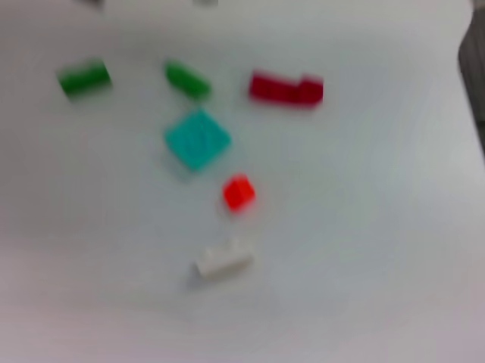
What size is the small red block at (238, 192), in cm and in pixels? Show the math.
True size ≈ 2.0 cm
Edges: (228, 180), (247, 204)
Size in the image = sqrt((247 - 228)^2 + (204 - 180)^2) = 31 px
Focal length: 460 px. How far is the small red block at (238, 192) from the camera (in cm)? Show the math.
Depth = focal length * true size / size in the image = 460 * 2.0 / 31 = 29.7 cm
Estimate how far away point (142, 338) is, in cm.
25.9
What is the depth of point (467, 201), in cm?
29.5
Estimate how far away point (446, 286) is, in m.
0.273
